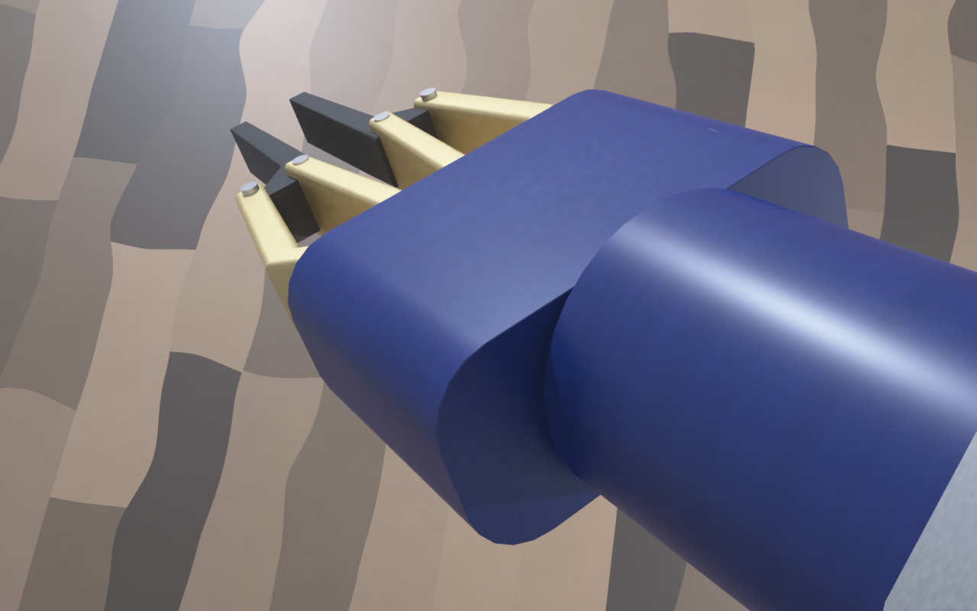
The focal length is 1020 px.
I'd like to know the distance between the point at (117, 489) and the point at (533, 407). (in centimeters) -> 55.7 cm
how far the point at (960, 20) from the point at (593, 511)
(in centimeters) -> 45.6 cm
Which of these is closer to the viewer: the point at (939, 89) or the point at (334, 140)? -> the point at (334, 140)
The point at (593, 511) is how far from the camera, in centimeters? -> 65.3 cm
